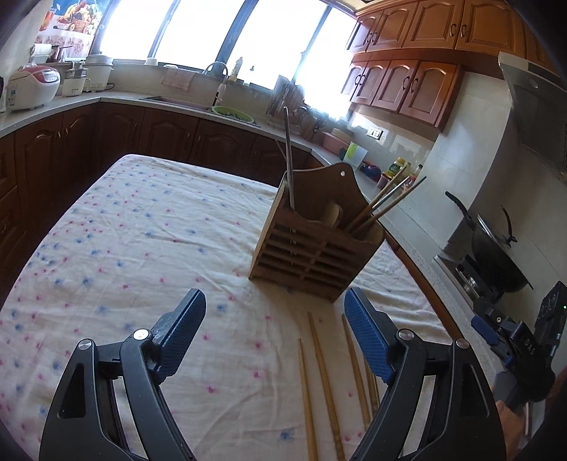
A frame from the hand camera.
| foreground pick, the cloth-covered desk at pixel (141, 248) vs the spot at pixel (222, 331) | the spot at pixel (222, 331) |
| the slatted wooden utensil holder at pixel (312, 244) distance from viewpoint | 10.5 in |
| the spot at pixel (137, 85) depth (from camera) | 48.2 in |
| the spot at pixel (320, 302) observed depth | 12.3 in |
